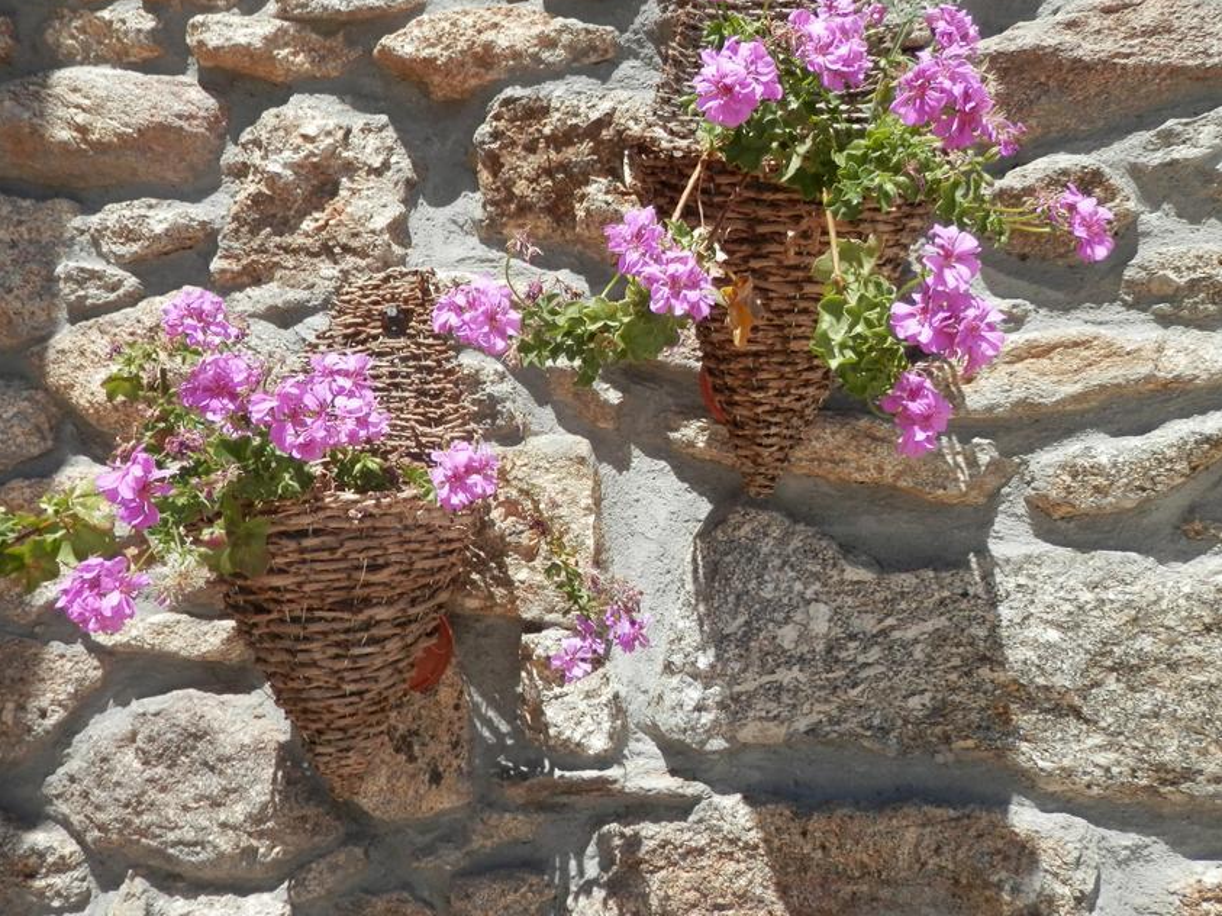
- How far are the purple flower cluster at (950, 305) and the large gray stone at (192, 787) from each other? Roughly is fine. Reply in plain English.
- ~0.8m
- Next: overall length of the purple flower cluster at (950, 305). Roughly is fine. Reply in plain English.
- Estimated 0.1m.
